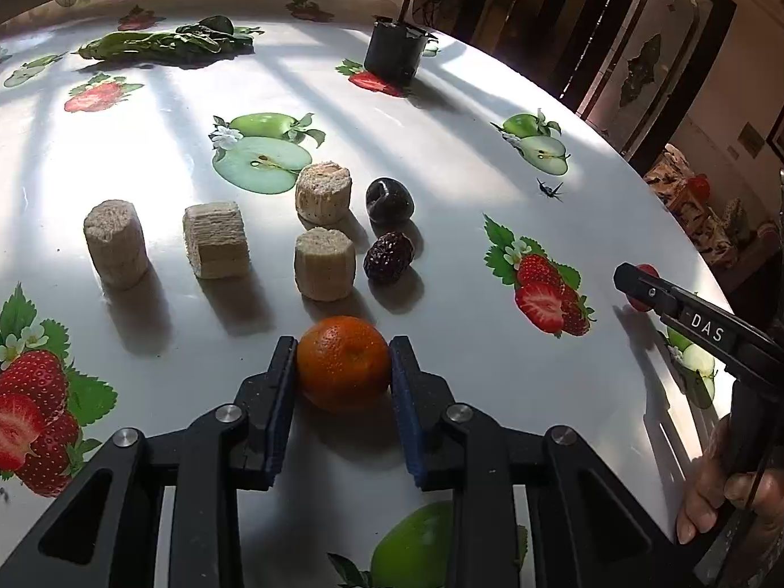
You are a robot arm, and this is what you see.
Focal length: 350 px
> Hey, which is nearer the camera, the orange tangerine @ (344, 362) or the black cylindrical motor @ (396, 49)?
the orange tangerine
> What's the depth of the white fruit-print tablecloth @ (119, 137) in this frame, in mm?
188 mm
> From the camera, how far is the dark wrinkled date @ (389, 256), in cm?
15.2 cm
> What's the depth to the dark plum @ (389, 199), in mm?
172 mm
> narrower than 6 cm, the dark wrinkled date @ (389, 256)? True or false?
true
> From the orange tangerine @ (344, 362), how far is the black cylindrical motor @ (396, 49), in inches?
12.5 in
